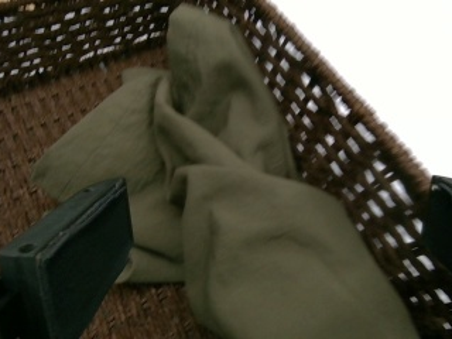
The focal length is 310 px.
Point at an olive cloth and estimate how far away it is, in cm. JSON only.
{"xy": [245, 235], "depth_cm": 13.2}
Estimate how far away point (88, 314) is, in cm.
6.8
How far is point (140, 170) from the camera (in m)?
0.185
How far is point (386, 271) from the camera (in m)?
0.144
